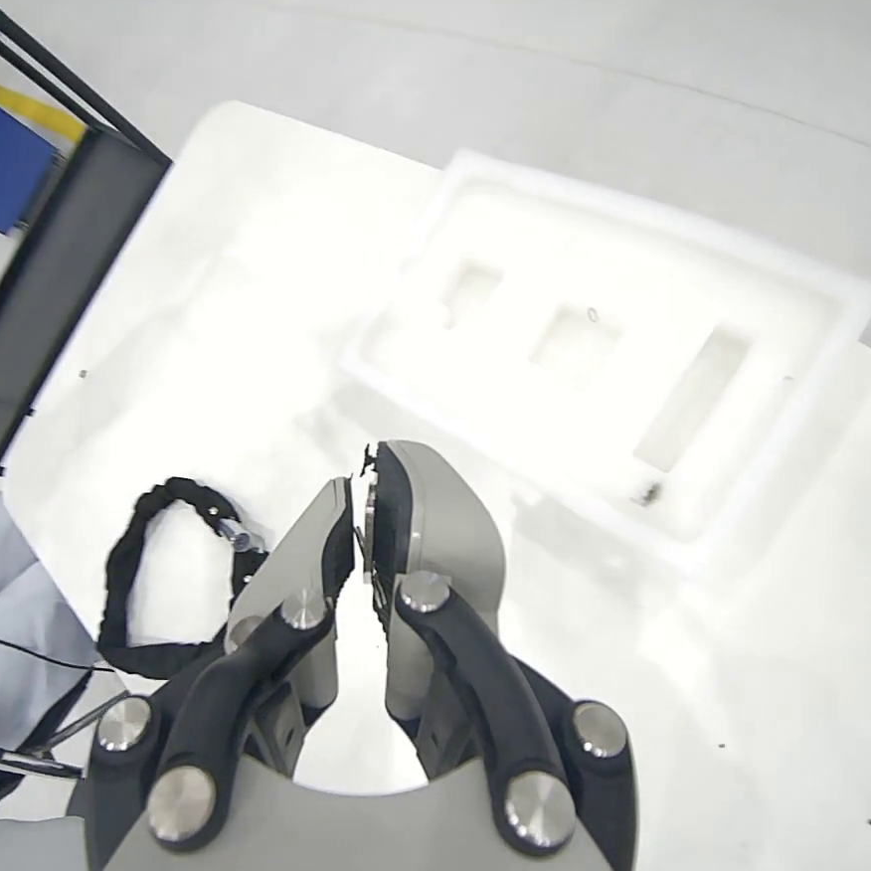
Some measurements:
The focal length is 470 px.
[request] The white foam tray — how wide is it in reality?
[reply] 20.6 cm
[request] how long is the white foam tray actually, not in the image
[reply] 30.9 cm
